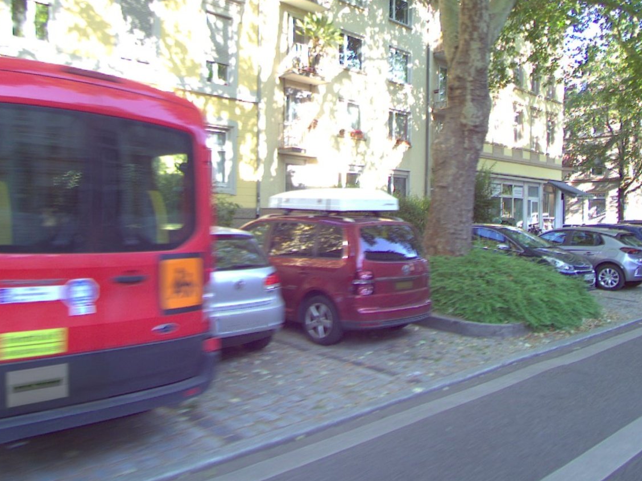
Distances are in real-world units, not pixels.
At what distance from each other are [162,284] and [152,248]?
0.79 ft

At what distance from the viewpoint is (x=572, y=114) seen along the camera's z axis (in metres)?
47.4

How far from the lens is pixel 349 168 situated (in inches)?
964

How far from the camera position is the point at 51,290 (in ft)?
10.5

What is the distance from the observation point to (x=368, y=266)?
7031 mm

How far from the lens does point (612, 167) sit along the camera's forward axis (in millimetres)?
50674

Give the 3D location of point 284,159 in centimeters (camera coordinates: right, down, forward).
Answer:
(-142, -298, 2155)

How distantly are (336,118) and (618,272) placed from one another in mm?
12880

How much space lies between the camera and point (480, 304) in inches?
337

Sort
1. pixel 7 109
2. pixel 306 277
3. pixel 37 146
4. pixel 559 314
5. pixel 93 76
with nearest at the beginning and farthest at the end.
pixel 7 109 < pixel 37 146 < pixel 93 76 < pixel 306 277 < pixel 559 314

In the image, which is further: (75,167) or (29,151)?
(75,167)

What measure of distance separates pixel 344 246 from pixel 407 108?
69.0 feet

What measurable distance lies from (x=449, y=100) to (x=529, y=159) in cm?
2771

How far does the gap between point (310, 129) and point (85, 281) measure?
1963cm

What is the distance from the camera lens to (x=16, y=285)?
10.0 feet

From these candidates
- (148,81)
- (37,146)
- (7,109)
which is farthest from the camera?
(148,81)

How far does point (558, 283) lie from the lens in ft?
32.9

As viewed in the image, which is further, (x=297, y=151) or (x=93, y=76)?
(x=297, y=151)

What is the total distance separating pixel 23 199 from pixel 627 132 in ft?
153

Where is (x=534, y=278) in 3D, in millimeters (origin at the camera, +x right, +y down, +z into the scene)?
(3472, 594, 9519)

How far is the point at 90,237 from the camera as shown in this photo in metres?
3.35

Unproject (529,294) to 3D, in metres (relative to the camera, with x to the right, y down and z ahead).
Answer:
(3.14, 0.78, 8.82)

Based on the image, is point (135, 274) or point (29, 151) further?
point (135, 274)
